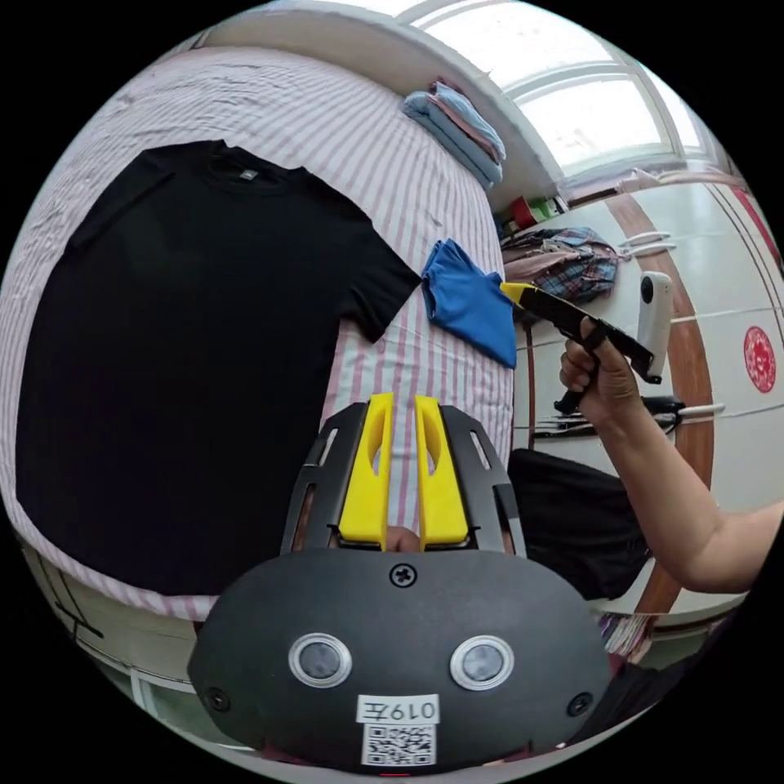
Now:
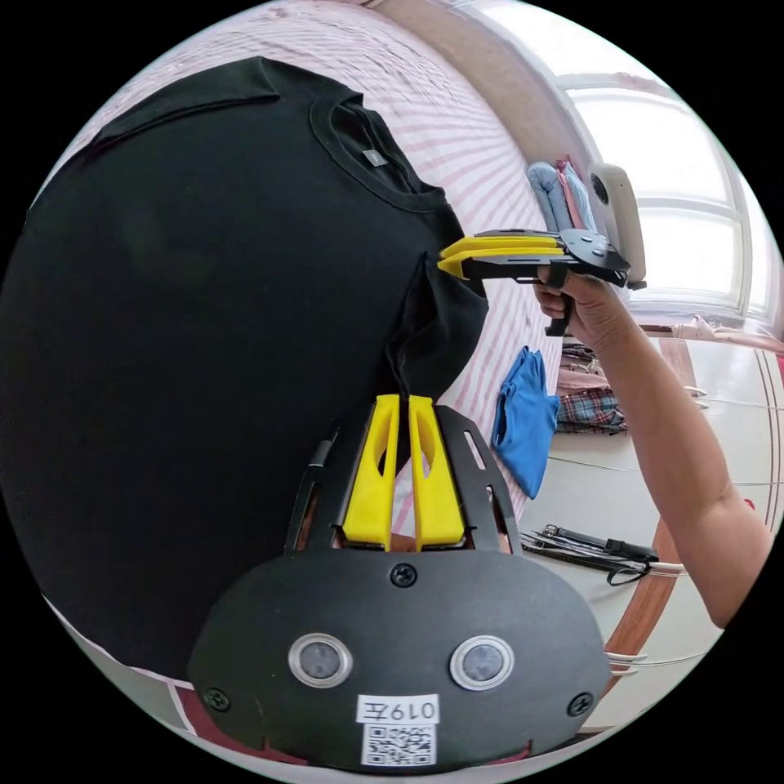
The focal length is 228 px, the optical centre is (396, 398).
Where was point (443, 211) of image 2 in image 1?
[310, 180]
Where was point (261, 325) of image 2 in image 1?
[225, 287]
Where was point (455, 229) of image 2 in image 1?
[326, 189]
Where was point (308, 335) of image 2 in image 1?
[251, 282]
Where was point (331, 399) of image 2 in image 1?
[277, 310]
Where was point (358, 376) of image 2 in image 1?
[289, 293]
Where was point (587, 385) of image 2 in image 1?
[547, 265]
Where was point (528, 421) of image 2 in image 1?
[466, 296]
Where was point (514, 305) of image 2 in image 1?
[411, 213]
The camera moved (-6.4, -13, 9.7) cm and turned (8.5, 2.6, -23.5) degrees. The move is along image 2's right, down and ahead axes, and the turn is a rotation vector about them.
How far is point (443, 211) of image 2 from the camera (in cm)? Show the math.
In image 1: (310, 180)
Lens distortion: too large to triangulate
Estimated depth ≈ 21.4 cm
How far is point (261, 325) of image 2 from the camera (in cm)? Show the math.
In image 1: (225, 287)
Lens distortion: too large to triangulate
Estimated depth ≈ 13.4 cm
